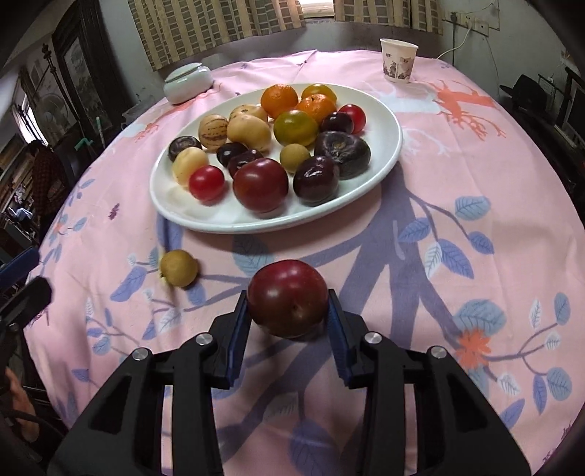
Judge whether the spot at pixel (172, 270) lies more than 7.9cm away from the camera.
Yes

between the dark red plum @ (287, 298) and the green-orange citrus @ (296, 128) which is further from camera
green-orange citrus

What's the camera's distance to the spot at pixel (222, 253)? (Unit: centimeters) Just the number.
16.4

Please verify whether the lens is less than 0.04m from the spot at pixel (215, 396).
No

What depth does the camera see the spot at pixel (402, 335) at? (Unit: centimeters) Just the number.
10.9

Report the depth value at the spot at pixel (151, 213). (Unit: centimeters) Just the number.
21.2

